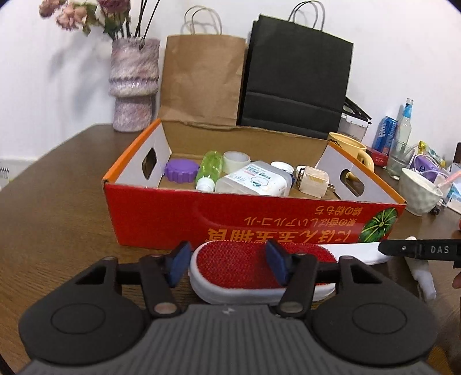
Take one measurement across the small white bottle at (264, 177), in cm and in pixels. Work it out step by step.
Actual size: about 8.5 cm
Edges: (225, 175), (292, 179)
Size in pixels = sqrt((292 - 225)^2 + (179 - 175)^2) = 67 px
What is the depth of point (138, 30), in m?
0.349
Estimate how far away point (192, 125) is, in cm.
34.8
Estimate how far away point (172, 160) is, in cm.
32.6
